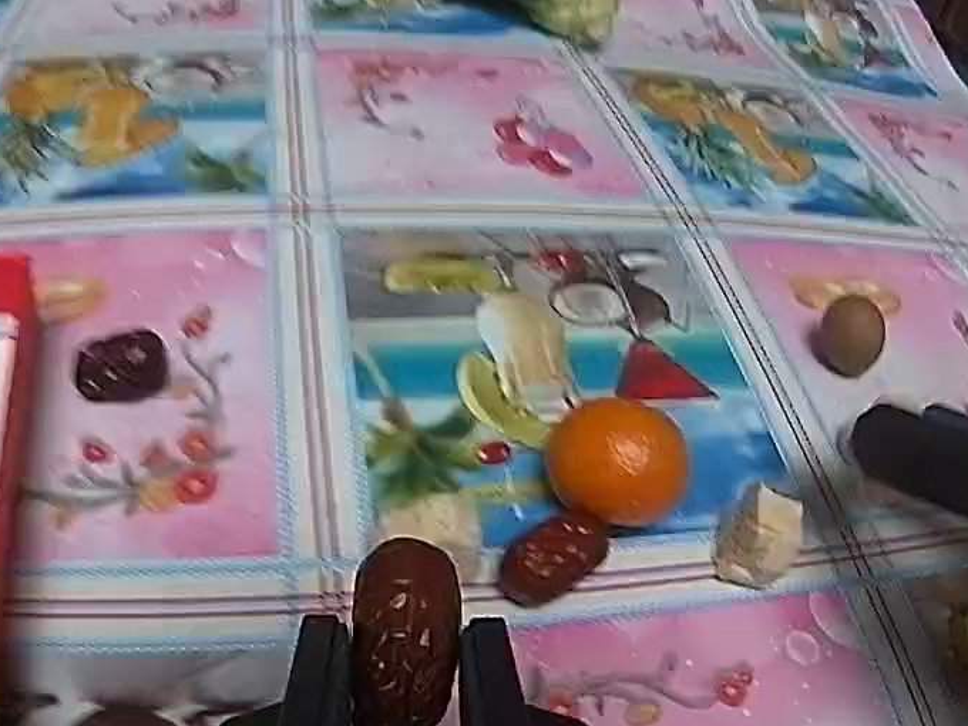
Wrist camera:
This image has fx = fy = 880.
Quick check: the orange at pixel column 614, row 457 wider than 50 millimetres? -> No
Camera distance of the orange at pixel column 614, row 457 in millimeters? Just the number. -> 200
